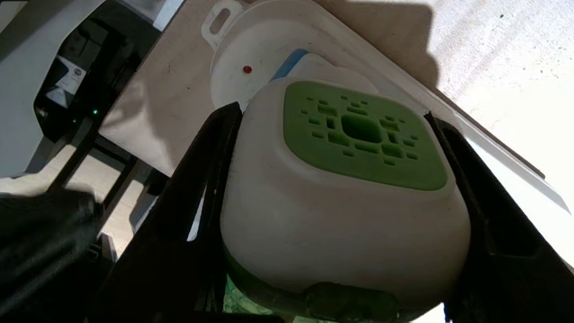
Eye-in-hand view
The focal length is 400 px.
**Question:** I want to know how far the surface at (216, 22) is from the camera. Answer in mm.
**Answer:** Roughly 159 mm from the viewpoint.

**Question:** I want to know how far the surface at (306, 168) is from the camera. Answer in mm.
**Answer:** Roughly 76 mm from the viewpoint.

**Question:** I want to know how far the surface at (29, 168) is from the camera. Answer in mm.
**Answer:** Roughly 868 mm from the viewpoint.

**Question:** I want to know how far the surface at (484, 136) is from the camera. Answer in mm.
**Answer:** Roughly 187 mm from the viewpoint.

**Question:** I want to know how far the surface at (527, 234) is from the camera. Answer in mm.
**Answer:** Roughly 80 mm from the viewpoint.

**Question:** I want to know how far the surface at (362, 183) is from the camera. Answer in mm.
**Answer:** Roughly 76 mm from the viewpoint.

